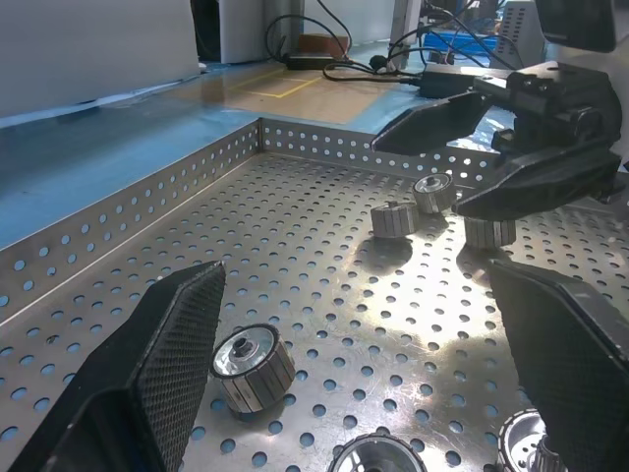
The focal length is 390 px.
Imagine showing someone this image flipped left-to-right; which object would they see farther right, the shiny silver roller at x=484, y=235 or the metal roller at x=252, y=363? The metal roller.
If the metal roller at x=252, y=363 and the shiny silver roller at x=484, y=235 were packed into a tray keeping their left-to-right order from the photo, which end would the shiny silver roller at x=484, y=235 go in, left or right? Right.
